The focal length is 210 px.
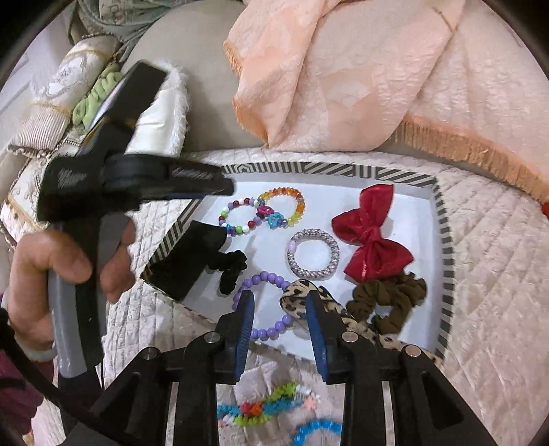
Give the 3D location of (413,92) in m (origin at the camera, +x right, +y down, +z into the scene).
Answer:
(0.184, -0.204, 0.184)

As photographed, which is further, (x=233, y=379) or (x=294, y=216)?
(x=294, y=216)

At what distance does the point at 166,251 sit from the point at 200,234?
0.066 meters

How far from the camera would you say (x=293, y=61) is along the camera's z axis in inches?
9.59

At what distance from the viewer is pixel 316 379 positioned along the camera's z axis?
14.8 cm

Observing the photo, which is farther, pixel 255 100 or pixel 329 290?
pixel 255 100

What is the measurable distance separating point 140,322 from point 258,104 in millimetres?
401

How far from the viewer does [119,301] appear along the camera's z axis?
10.37 inches

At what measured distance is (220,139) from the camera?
503 mm

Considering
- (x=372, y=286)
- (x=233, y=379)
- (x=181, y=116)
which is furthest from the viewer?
(x=181, y=116)

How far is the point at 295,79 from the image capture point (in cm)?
26.6

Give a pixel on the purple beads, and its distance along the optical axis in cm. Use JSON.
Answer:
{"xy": [264, 309], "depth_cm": 20.0}

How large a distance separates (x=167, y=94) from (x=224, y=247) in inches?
15.87

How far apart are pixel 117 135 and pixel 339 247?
0.215 m

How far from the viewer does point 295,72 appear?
0.257 metres

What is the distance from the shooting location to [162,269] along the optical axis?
21.2 cm

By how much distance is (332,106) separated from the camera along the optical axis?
0.282m

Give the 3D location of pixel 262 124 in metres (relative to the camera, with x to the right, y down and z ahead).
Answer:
(-0.028, -0.238, 0.376)
